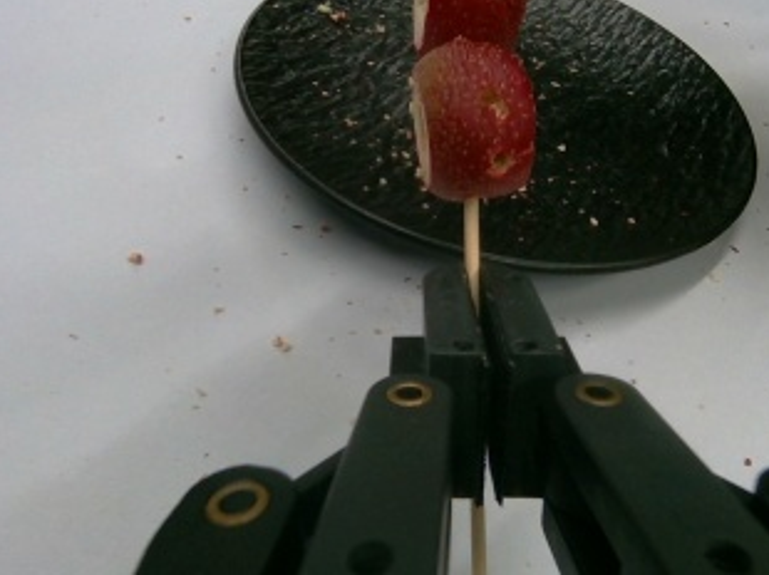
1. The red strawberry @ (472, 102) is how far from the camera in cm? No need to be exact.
around 11 centimetres
